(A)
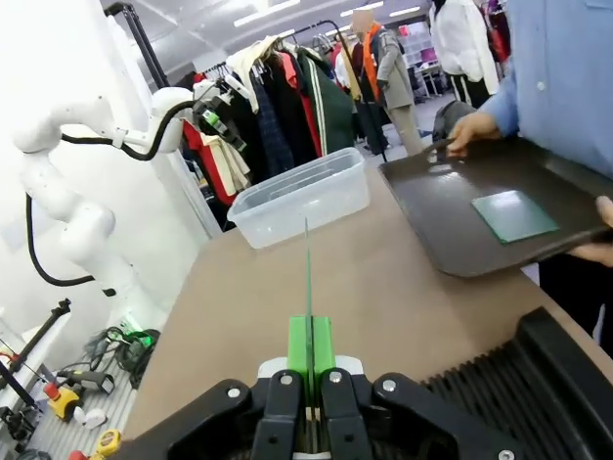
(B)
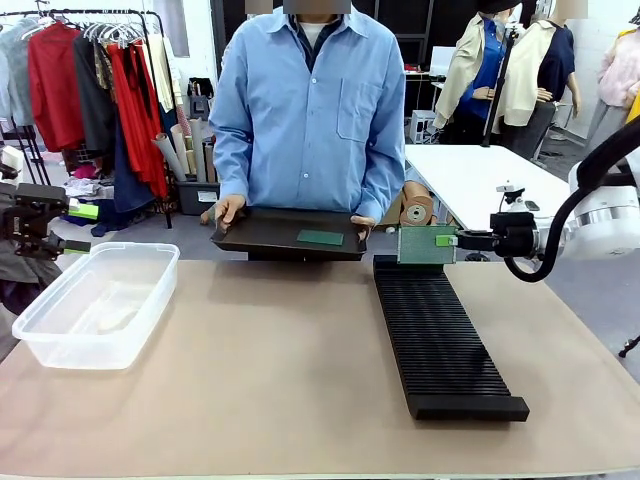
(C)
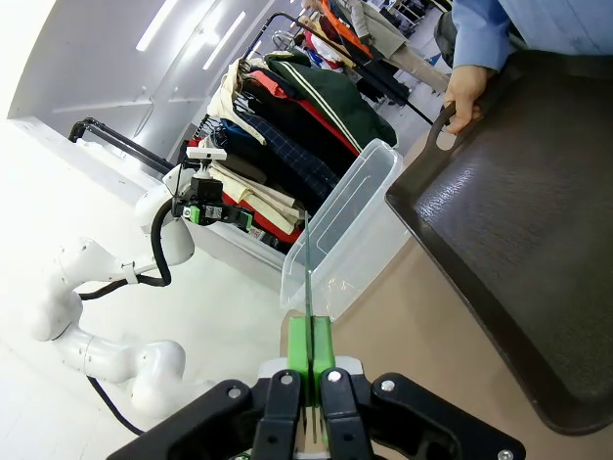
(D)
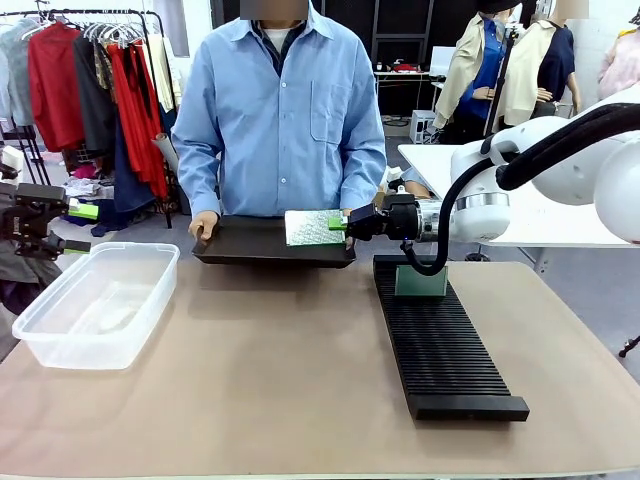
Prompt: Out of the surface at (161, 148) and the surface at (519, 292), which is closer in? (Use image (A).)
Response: the surface at (519, 292)

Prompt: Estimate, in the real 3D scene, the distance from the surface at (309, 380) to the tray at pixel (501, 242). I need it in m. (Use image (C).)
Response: 0.27m

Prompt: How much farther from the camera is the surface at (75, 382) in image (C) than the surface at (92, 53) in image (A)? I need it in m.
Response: 0.63m

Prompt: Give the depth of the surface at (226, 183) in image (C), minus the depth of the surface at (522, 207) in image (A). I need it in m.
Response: 1.41m

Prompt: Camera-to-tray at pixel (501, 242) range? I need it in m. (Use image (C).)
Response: 0.30m

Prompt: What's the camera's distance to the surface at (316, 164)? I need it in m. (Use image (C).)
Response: 1.70m

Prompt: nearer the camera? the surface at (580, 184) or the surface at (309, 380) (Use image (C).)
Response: the surface at (309, 380)

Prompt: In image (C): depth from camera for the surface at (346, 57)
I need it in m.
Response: 3.05m

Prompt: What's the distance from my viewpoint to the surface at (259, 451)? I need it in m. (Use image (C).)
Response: 0.07m

